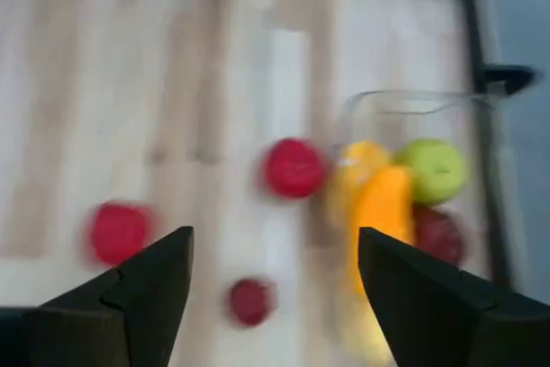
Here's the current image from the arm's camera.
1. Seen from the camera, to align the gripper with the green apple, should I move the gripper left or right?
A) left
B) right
B
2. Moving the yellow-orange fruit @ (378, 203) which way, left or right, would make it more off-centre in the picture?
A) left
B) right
B
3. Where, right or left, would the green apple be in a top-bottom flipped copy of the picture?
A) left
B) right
B
